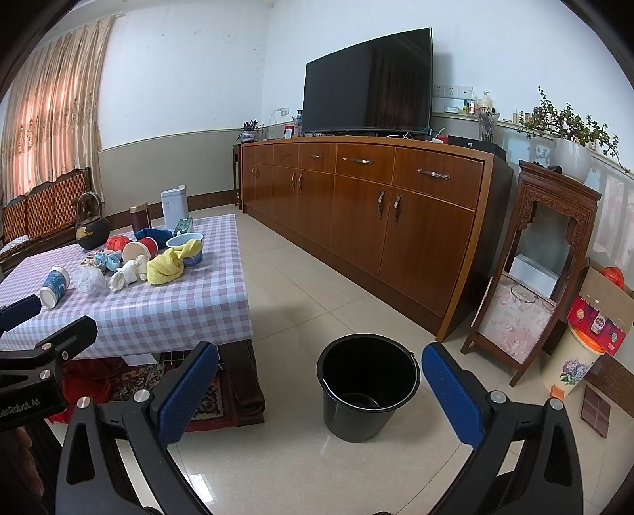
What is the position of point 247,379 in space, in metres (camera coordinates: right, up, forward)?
(-0.174, -0.256, 0.526)

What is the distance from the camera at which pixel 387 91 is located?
3.388 feet

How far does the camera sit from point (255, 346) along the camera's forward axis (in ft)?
2.866

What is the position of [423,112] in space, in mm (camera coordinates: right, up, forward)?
(516, 798, 934)

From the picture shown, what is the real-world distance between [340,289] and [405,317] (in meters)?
0.366

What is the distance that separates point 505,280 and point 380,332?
0.560 m

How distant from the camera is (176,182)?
2368mm

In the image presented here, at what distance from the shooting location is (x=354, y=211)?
1.172 metres

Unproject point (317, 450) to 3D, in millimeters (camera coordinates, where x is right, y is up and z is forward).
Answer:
(-4, -481, 531)

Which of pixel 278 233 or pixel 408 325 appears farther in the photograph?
pixel 278 233

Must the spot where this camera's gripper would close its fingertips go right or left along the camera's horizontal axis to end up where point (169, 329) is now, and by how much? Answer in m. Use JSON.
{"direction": "left", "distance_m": 0.261}

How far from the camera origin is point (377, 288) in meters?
1.186

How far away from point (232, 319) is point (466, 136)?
1.288 meters

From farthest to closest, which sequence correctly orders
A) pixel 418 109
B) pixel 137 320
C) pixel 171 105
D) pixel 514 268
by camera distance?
pixel 171 105 → pixel 418 109 → pixel 514 268 → pixel 137 320

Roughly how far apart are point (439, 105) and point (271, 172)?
131.5 cm

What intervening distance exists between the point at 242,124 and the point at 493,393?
322.8 centimetres

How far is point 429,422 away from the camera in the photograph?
595mm

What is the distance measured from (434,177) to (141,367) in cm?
119.7

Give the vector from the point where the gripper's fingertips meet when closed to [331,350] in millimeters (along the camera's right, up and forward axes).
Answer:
(28, -152, 442)

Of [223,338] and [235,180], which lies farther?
[235,180]

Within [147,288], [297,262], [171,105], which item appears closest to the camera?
[147,288]

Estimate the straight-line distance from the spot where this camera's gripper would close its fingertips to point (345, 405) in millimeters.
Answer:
385

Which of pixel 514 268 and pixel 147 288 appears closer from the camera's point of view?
pixel 147 288

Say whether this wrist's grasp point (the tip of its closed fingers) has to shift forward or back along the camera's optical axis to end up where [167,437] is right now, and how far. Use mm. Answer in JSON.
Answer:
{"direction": "back", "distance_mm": 72}

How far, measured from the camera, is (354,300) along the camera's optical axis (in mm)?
1179

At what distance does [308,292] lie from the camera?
1216mm

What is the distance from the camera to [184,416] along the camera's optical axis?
0.071 metres
